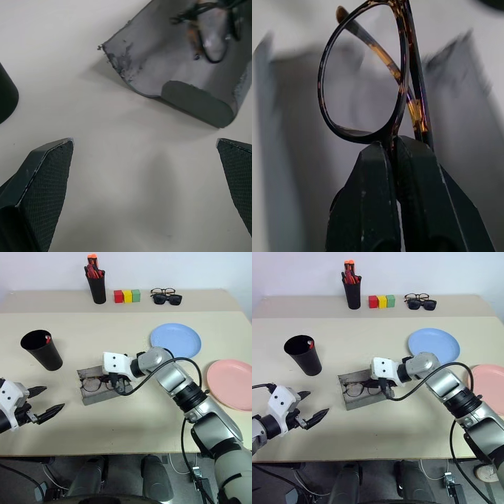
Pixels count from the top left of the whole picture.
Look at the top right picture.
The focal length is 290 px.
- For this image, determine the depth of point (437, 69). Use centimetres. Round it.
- Its depth is about 20 centimetres.
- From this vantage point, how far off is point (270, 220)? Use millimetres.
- It's roughly 132 millimetres from the lens.
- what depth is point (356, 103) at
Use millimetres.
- About 169 millimetres from the camera.
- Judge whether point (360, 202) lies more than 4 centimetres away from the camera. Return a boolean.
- true
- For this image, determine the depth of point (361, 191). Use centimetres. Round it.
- Approximately 7 centimetres.
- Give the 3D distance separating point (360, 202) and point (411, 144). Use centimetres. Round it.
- Approximately 3 centimetres.
